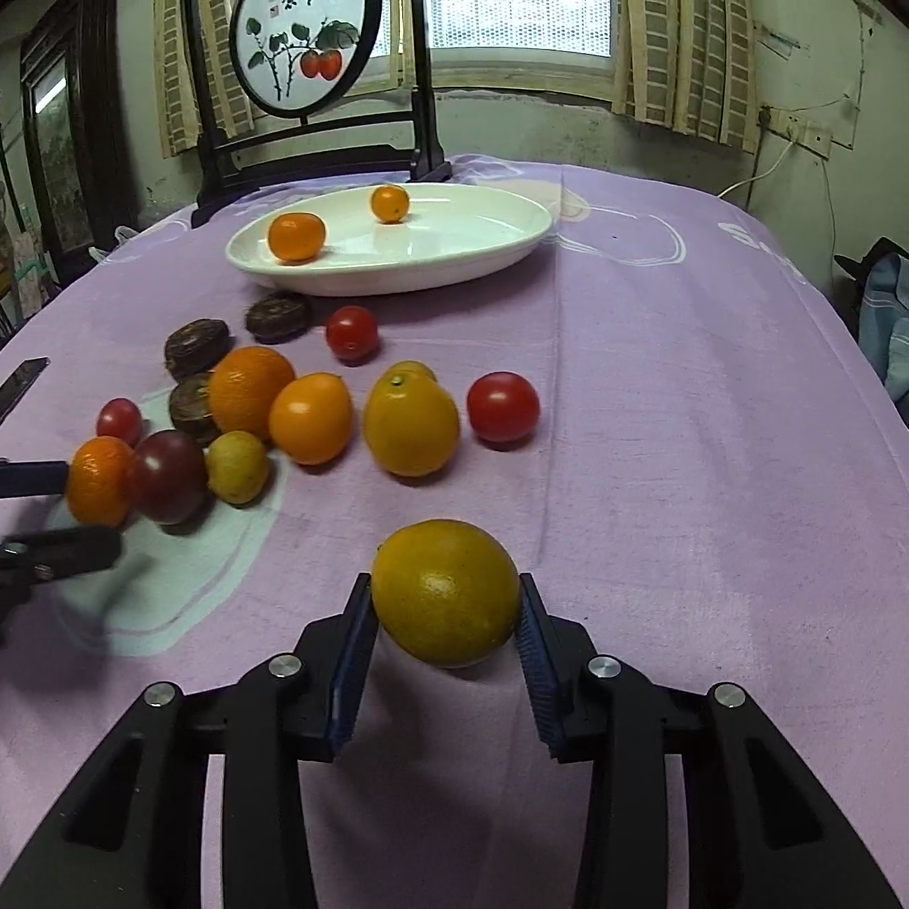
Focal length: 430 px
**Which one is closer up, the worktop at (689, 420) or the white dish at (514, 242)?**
The worktop.

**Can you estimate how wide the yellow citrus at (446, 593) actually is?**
3.5 cm.

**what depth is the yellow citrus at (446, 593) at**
9.4 cm.

